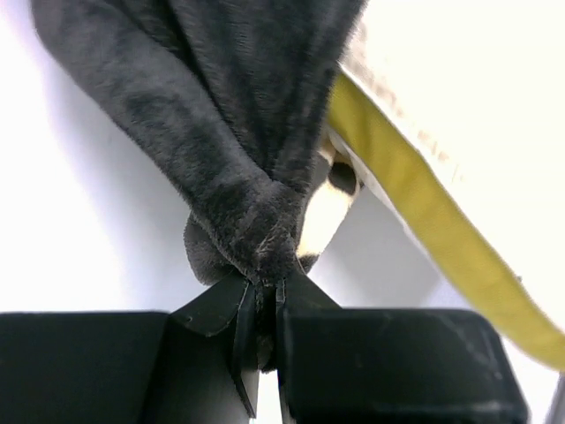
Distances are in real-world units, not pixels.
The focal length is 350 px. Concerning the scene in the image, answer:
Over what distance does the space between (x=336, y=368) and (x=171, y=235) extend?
268 mm

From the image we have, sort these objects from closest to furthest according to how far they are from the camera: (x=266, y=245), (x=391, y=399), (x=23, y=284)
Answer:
(x=391, y=399) → (x=266, y=245) → (x=23, y=284)

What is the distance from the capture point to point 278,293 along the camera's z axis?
89 mm

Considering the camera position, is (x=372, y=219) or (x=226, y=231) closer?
(x=226, y=231)

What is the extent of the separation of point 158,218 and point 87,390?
0.265 metres

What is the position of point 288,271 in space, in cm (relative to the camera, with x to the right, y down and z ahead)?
(0.1, 1.7, 11.1)

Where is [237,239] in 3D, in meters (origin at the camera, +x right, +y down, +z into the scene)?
(-0.015, 0.007, 0.109)

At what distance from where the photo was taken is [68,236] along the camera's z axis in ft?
0.864

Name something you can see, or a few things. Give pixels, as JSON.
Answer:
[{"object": "pillowcase", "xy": [230, 132]}]

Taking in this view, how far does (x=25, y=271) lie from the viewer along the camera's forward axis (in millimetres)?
254

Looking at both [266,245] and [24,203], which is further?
[24,203]

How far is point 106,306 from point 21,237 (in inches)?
3.19

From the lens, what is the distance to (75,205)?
0.267 metres

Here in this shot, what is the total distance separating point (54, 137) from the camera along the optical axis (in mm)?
268

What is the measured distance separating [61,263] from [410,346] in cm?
29.3

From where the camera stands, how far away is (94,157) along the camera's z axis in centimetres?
27.4

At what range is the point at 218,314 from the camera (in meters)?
0.077

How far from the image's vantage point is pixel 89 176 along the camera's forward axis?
27.1 centimetres
